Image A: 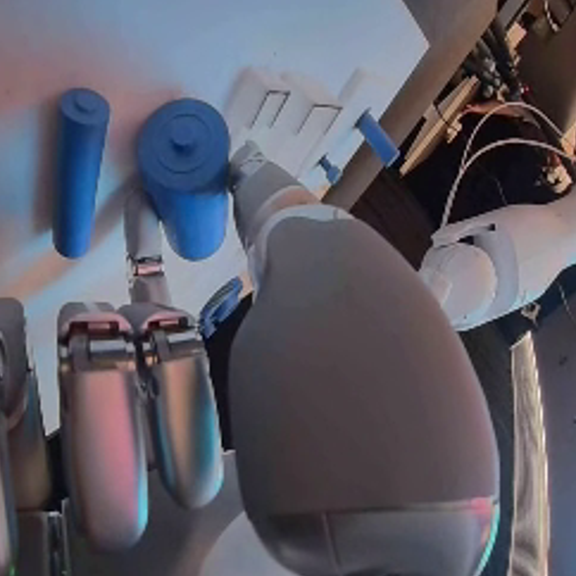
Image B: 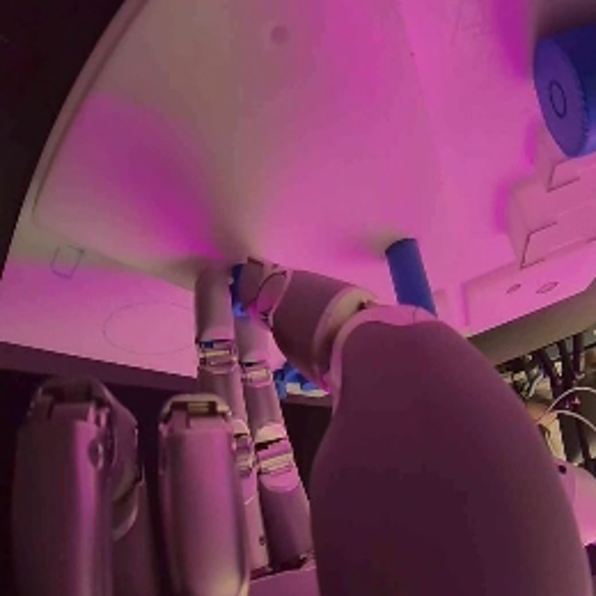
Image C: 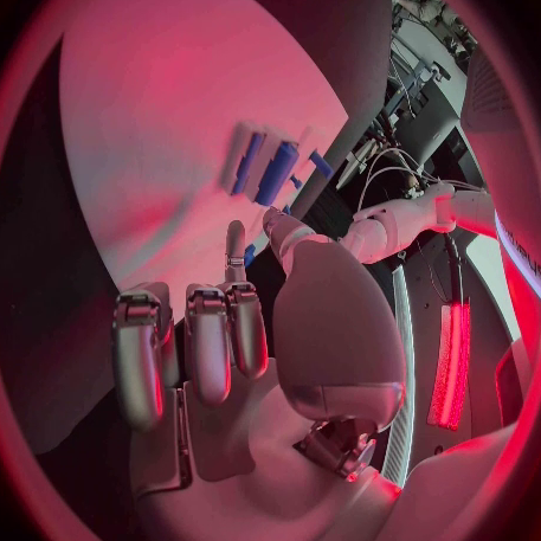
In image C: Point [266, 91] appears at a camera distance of 3.6 inches.
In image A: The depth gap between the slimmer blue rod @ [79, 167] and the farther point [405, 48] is 7.0 inches.
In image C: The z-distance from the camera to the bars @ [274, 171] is 5.6 inches.
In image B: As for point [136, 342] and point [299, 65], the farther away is point [136, 342].
